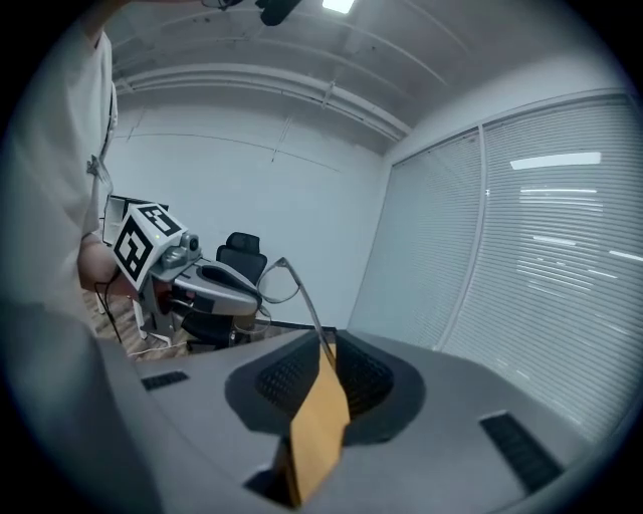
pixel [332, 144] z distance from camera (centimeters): 165
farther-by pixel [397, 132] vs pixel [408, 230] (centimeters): 20
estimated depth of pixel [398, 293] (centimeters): 118
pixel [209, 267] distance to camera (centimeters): 18
